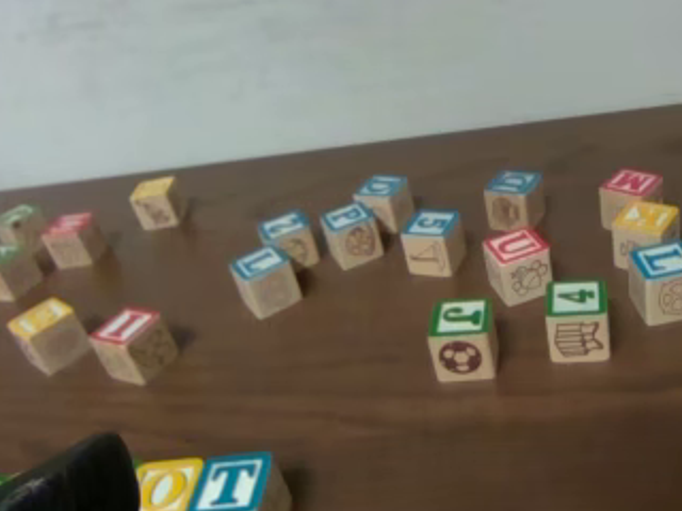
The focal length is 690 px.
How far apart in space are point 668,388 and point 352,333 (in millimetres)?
178

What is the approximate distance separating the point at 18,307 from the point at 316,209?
8.61 inches

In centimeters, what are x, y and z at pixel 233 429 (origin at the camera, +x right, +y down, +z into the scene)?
(-5.2, 8.8, 36.8)

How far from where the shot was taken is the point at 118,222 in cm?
62.2

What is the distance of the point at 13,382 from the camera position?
1.504 ft

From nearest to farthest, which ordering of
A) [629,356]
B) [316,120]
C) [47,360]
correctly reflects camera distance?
[629,356] < [47,360] < [316,120]

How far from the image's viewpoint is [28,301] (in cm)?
54.1

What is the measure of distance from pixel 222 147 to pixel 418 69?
20.1cm

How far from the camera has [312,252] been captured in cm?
47.4

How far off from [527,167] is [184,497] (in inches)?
13.78

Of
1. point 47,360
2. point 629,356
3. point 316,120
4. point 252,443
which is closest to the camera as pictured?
point 629,356

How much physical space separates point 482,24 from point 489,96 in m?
0.063

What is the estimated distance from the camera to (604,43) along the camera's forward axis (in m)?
0.539

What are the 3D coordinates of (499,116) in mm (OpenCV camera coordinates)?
(140, -123, 592)

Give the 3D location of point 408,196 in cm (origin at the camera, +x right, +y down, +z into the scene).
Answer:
(4.9, -4.2, 49.1)

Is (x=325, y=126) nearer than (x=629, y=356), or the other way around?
(x=629, y=356)

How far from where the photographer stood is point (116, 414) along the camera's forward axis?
0.405m

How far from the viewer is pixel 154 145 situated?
0.684 meters

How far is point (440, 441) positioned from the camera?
320mm

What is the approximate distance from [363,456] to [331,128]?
1.217 ft

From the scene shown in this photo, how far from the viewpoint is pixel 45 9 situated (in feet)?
2.076

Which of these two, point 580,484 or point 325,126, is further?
point 325,126

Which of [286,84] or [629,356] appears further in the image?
[286,84]
